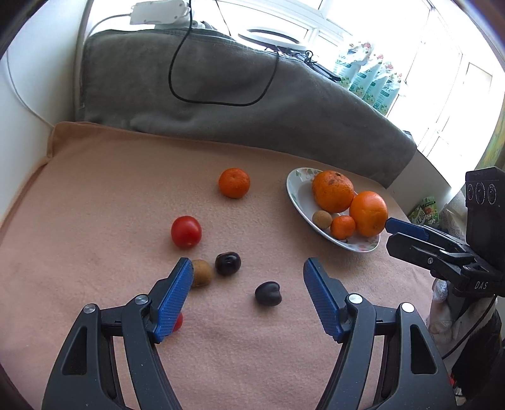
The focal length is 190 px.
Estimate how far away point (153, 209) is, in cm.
20.2
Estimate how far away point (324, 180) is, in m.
0.275
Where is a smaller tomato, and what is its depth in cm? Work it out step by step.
Location: (186, 229)
Opposite edges: (183, 216), (189, 247)
Apparent size = √((189 - 183)² + (247 - 216)²) = 32 px
Actual size ≈ 3.1 cm
Depth = focal length × actual size / apparent size = 190 × 3.1 / 32 = 18.4 cm
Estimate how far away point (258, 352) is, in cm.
12.8
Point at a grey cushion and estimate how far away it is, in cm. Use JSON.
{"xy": [305, 115], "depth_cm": 30.6}
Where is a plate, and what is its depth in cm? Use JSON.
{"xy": [299, 181], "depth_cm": 30.2}
